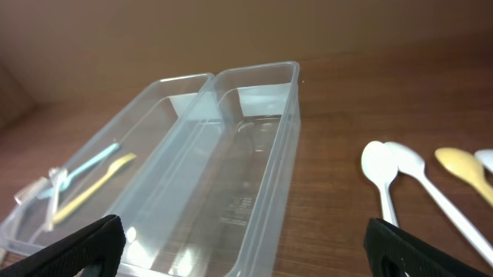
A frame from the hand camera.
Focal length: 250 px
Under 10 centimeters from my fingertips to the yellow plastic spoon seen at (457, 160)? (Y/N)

N

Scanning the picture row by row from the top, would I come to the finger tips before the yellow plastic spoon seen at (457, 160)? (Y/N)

N.

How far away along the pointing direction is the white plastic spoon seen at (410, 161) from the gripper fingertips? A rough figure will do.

Close to 18 centimeters.

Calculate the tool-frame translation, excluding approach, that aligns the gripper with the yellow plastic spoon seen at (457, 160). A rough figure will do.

Shift 23 centimeters to the right and 6 centimeters down.

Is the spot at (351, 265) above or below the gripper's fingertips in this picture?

The spot at (351, 265) appears below the gripper's fingertips in the picture.

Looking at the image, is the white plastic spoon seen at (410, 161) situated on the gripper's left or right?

Going by the photo, right.

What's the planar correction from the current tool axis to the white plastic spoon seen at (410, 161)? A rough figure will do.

In the tool frame, pointing the fingers straight at the white plastic spoon seen at (410, 161) calls for a shift of 19 centimeters to the right and 7 centimeters down.

